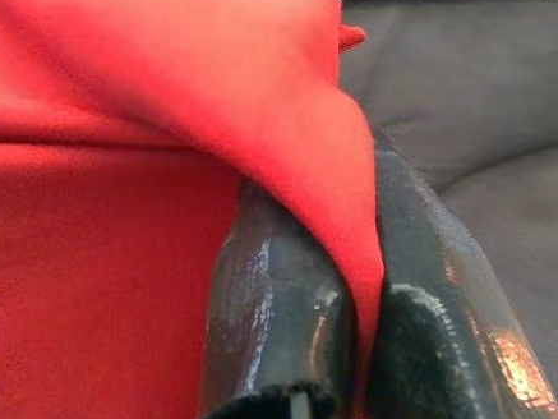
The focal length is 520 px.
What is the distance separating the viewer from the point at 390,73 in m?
0.647

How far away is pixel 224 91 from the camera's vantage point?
0.207 ft

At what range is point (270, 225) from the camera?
6.2 cm

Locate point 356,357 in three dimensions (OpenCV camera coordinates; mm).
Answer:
(9, 17, 60)

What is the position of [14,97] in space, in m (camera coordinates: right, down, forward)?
(-0.045, -0.019, 0.084)

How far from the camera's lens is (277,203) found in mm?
63

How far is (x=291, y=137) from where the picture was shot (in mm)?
60

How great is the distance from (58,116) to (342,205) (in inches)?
2.06

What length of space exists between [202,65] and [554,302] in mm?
478

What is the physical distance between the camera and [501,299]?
0.058 m

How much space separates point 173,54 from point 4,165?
0.131ft

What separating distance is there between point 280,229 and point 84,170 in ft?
0.144

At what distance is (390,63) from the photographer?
0.644 meters

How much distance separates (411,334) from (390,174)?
0.022 m

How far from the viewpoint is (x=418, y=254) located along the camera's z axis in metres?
0.058

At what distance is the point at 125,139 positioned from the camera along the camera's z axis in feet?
0.273

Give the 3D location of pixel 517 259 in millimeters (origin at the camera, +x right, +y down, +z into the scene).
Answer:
(241, 50, 522)

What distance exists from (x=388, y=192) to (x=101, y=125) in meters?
0.048
